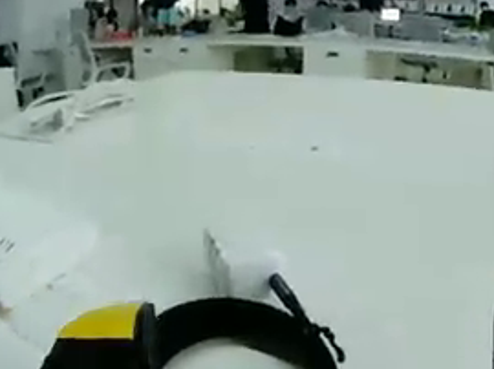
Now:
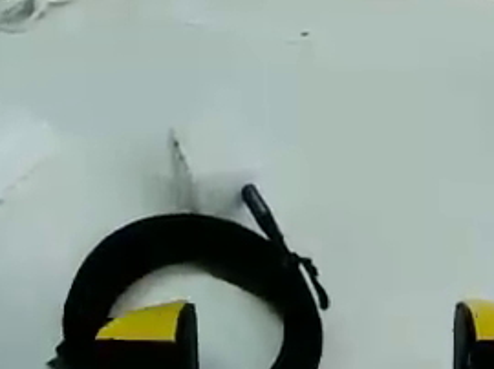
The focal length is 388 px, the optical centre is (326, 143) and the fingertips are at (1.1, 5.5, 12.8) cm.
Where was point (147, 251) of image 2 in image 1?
[186, 328]
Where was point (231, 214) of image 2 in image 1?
[260, 297]
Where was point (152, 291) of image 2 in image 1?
[193, 359]
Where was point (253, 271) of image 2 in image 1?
[279, 340]
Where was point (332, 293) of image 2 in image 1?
[348, 351]
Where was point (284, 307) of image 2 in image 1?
out of view
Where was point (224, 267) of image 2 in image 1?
[253, 339]
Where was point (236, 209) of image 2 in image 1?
[265, 293]
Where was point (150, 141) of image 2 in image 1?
[187, 242]
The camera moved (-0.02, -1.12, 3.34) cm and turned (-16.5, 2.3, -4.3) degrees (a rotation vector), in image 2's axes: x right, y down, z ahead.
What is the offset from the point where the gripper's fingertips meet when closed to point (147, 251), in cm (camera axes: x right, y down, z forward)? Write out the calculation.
Same point in image 1: (186, 328)
Lens distortion: too large to triangulate
Depth ≈ 14.6 cm
Right of the camera ≈ -7.5 cm
Down from the camera ≈ 4.5 cm
From the fingertips = (right, down, depth) - fingertips = (-7.5, 4.5, 14.6) - (1.1, 5.5, 12.8) = (-8.6, -1.0, 1.8) cm
Between the fingers? no
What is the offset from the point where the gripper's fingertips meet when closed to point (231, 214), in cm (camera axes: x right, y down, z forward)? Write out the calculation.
Same point in image 1: (260, 297)
Lens distortion: too large to triangulate
Depth ≈ 17.6 cm
Right of the camera ≈ -4.5 cm
Down from the camera ≈ 3.3 cm
From the fingertips = (right, down, depth) - fingertips = (-4.5, 3.3, 17.6) - (1.1, 5.5, 12.8) = (-5.6, -2.2, 4.8) cm
Between the fingers? no
